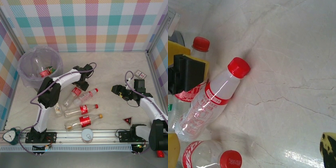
Q: Q: how far are the fingertips from the whitish red-capped bottle near (214,97)?
A: Straight-line range from the fingertips to the whitish red-capped bottle near (214,97): 17cm.
